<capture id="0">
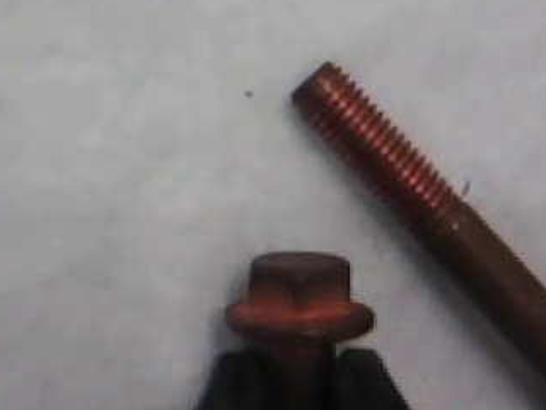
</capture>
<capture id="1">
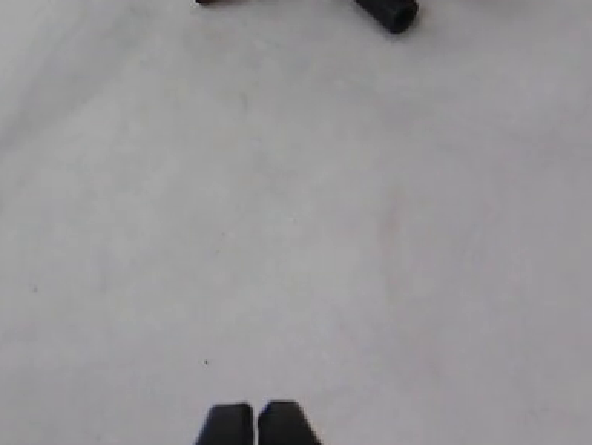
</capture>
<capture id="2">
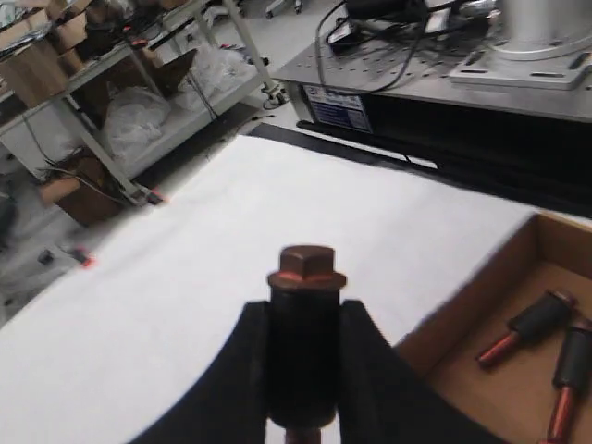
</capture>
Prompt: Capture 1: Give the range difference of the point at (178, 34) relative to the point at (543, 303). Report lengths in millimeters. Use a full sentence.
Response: The distance from the camera to the point at (178, 34) exceeds that to the point at (543, 303) by 97 mm.

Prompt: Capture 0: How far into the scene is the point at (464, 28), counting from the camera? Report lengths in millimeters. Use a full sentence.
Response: The image puts the point at (464, 28) at a depth of 129 mm.

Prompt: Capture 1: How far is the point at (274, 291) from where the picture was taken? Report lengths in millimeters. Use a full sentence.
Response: The point at (274, 291) lies at roughly 338 mm from the camera.

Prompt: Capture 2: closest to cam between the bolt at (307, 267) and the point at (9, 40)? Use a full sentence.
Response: Between the bolt at (307, 267) and the point at (9, 40), the one closer to the camera is the bolt at (307, 267).

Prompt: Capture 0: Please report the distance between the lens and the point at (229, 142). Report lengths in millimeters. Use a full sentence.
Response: The point at (229, 142) appears at a camera distance of 123 mm.

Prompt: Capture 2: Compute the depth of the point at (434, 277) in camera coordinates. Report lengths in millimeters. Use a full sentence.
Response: From where the picture was taken, the point at (434, 277) is about 369 mm away.

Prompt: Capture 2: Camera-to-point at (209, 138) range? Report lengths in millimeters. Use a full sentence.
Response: Measured from the camera, the point at (209, 138) is 2606 mm away.

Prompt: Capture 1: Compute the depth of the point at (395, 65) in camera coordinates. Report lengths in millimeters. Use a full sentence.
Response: The point at (395, 65) appears at a camera distance of 370 mm.

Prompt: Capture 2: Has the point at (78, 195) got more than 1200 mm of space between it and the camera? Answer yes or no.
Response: yes

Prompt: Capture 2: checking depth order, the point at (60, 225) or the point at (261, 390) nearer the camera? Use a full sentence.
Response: Of the point at (60, 225) and the point at (261, 390), the shallower in depth is the point at (261, 390).

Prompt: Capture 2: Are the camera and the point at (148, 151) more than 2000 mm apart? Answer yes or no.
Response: yes

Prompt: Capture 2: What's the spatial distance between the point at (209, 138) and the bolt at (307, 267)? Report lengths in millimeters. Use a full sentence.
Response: The vector from the point at (209, 138) to the bolt at (307, 267) has a length of 2582 mm.

